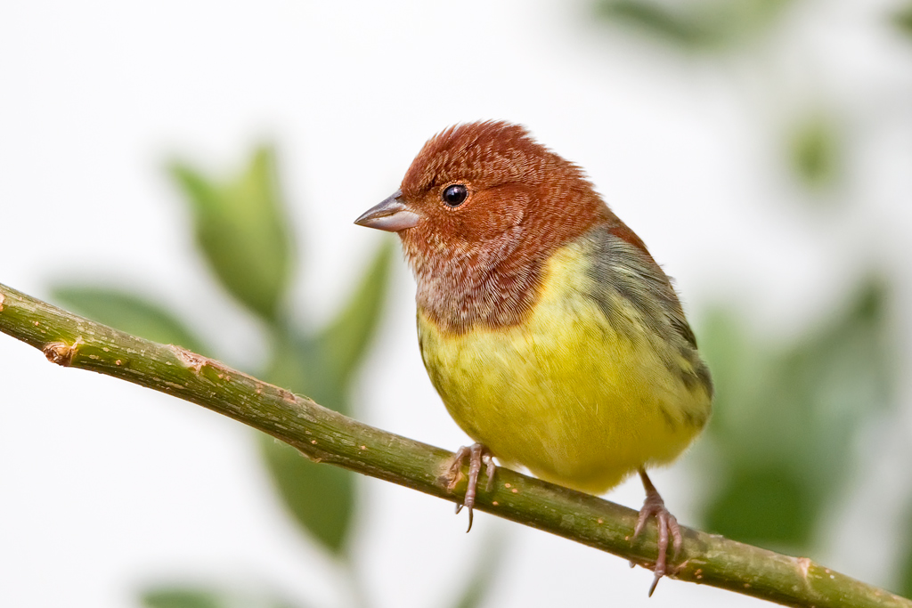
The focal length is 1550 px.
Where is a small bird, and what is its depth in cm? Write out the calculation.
Pixel: (545, 318)
Edge pixels: (435, 136), (680, 544)
Apparent span = √((680 - 435)² + (544 - 136)²) = 476 px
Actual span ≈ 7.4 cm
Depth = focal length × actual span / apparent span = 1550 × 7.4 / 476 = 24.1 cm
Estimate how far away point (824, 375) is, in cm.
23.5
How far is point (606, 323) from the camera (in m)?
0.232
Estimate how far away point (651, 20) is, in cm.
26.3
